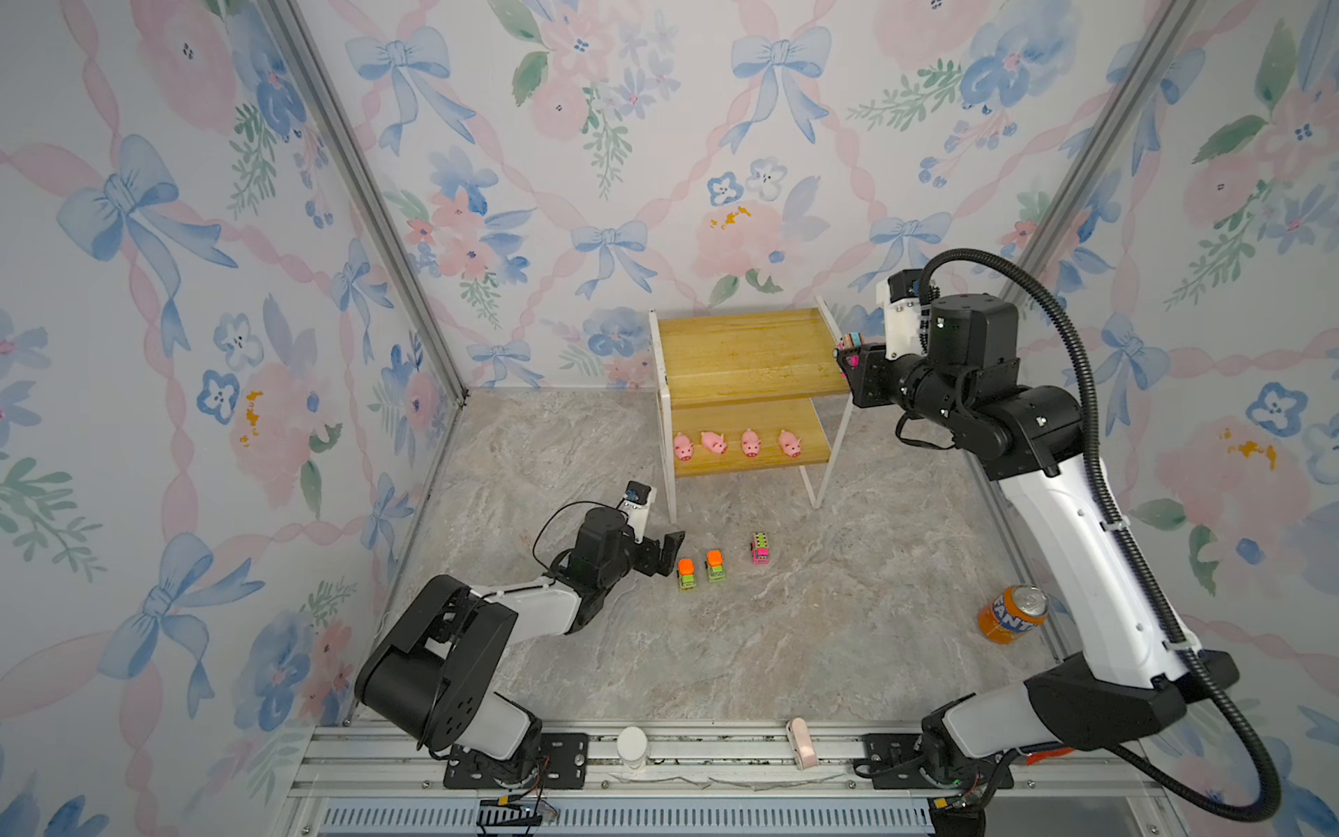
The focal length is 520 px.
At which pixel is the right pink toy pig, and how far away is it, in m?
(789, 443), 0.897 m
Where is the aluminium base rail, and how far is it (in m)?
(647, 779), 0.746 m
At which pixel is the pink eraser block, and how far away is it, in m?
(799, 728), 0.756 m
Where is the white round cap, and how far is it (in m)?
(632, 743), 0.706 m
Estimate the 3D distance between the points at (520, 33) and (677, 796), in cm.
110.3
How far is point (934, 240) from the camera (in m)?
0.970
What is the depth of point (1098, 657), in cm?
42.1
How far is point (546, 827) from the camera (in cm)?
71.1
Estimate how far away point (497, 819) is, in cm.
74.3
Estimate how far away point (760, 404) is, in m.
0.769
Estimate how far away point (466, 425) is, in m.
1.179
